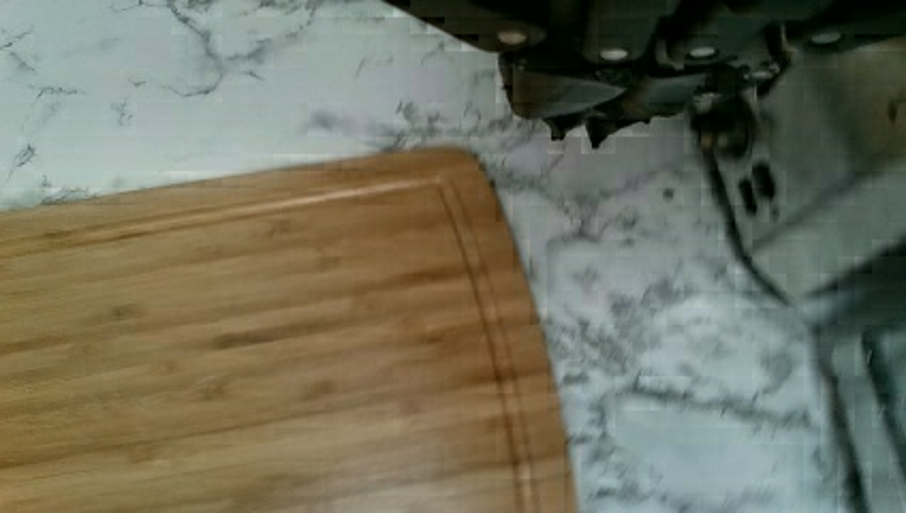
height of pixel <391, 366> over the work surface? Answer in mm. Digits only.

19

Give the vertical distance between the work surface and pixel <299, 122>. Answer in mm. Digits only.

0

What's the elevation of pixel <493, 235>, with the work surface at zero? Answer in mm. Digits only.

19

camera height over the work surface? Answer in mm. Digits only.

329

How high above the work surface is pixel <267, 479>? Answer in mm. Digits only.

19

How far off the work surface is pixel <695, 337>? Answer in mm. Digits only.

0

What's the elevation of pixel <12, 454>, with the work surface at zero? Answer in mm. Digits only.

20

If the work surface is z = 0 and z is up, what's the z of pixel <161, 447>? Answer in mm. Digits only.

20

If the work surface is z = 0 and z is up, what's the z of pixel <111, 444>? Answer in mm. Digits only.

20

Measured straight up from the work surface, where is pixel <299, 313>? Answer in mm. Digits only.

20

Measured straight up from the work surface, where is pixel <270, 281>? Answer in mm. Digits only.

20

